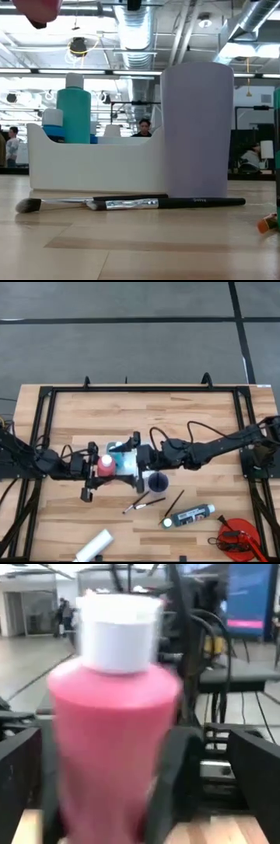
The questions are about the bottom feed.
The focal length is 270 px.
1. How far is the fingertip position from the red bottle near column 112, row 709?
Around 2.9 centimeters.
